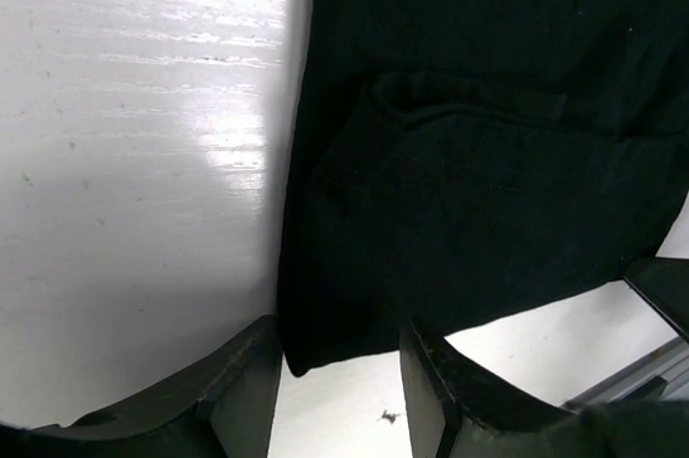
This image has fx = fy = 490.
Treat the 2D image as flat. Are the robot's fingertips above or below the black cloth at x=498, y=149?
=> Below.
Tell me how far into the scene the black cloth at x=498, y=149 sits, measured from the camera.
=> ~15.9 cm.
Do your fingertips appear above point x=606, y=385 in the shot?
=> Yes.
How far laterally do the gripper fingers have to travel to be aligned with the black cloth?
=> 5.2 cm right.
